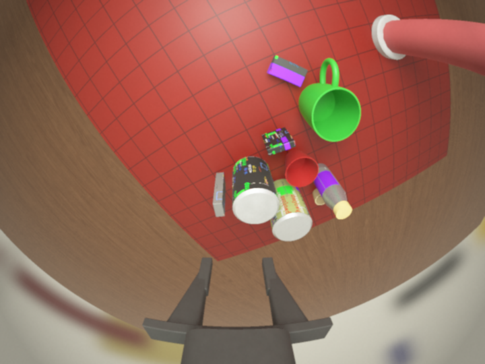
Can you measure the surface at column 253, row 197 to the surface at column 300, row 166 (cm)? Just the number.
15.0
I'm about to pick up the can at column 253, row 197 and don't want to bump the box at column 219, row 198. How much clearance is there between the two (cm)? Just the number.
1.6
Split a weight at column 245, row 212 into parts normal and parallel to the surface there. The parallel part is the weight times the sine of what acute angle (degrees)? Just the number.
0
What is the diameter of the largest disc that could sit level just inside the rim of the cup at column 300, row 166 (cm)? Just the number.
6.0
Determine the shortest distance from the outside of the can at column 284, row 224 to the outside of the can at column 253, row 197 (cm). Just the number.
1.2
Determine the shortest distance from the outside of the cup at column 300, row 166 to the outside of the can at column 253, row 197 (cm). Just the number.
2.3
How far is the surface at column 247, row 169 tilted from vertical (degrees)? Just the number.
0
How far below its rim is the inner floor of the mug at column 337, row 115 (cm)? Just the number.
7.6
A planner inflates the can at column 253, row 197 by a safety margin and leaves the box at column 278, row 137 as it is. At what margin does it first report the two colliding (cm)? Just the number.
3.5
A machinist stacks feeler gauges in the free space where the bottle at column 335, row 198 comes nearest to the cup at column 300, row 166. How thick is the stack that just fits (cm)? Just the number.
1.4
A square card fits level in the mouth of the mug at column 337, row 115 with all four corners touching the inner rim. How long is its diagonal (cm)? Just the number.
7.9
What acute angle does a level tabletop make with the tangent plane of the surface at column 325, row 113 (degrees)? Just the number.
2
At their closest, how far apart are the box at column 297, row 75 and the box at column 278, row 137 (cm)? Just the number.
7.9
